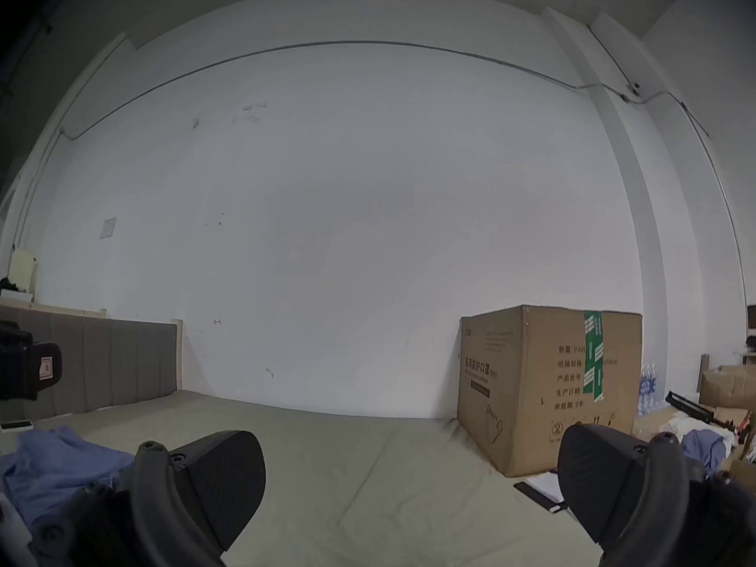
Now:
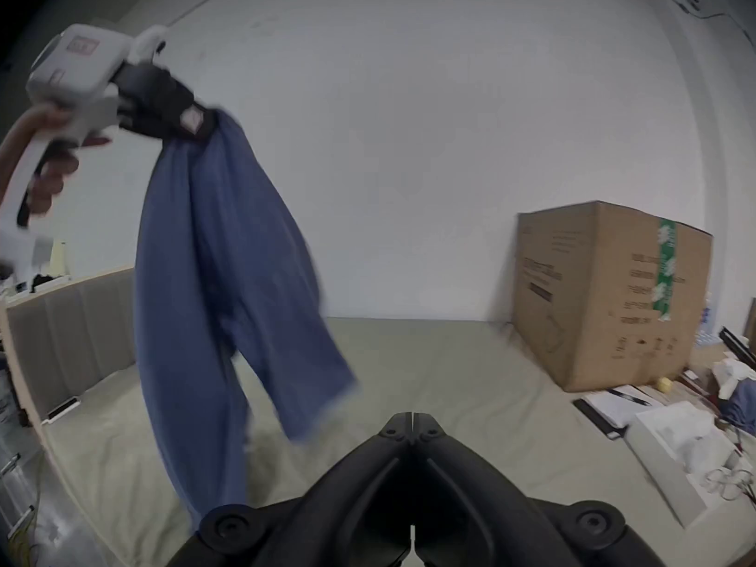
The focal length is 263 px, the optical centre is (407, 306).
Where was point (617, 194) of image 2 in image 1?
[554, 291]
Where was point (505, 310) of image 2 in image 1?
[451, 407]
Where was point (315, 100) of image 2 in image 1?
[287, 199]
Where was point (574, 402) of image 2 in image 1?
[515, 485]
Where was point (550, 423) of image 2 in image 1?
[491, 505]
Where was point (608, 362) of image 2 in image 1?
[546, 445]
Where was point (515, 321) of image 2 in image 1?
[460, 417]
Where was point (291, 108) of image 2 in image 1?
[264, 203]
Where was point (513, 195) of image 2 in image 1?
[456, 301]
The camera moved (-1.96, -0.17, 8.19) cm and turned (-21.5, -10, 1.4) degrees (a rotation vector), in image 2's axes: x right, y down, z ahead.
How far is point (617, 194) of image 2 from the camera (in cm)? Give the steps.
Same point in image 1: (554, 291)
Lens distortion: too large to triangulate
Estimated depth ~ 94.8 cm
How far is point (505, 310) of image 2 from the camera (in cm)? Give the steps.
Same point in image 1: (451, 407)
Lens distortion: small
Corrected for the turn = (451, 407) rotated by (21.5, 10, -1.4) degrees = (497, 304)
Shift in x = 497 - 505 = -8 px, too small to triangulate
Estimated depth ~ 116.8 cm
